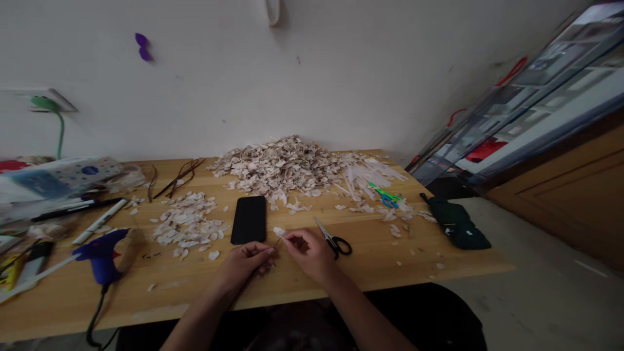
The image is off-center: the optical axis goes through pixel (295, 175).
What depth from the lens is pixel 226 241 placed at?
366 mm

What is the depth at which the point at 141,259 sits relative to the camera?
13.23 inches

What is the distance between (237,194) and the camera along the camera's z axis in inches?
19.09

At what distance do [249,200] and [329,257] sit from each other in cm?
27.8

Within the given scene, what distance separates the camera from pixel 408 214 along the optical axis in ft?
1.406

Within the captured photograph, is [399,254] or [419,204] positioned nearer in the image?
[399,254]

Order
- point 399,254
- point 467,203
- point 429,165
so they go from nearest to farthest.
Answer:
point 399,254
point 467,203
point 429,165

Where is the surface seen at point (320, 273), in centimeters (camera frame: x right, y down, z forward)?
(4.3, 22.6, 26.9)

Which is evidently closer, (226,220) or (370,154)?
(226,220)

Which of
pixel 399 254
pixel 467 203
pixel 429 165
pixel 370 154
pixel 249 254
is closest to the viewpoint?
pixel 249 254

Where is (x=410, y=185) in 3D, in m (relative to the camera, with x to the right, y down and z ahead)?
(0.389, 0.046, 0.527)

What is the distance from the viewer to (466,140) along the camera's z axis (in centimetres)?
159.1

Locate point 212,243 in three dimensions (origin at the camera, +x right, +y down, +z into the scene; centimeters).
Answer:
(-19.7, 21.2, 36.3)

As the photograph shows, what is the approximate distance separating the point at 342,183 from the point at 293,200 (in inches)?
7.38

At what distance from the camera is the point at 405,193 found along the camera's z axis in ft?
1.636

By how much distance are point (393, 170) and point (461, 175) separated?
1.564m

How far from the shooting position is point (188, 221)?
40.7cm

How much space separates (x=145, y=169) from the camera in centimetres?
58.0

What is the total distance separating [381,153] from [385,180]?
23.1 cm

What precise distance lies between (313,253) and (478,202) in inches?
70.73

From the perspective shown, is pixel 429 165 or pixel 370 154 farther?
pixel 429 165

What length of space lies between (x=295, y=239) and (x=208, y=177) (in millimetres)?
415

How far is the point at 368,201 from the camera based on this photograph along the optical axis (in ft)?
1.529
